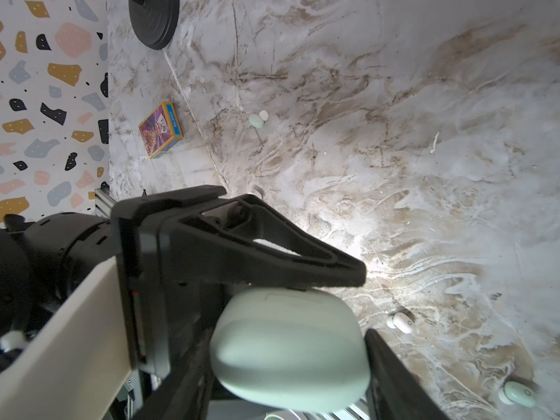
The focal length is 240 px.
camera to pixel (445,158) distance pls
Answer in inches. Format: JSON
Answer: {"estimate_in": 8.4}
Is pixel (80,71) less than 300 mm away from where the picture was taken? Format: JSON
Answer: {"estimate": false}
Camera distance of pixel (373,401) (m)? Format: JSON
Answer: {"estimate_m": 0.084}
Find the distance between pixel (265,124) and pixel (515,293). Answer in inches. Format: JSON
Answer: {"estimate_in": 12.3}
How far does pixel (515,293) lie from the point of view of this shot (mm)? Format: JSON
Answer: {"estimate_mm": 202}
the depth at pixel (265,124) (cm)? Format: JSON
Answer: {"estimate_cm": 31.5}
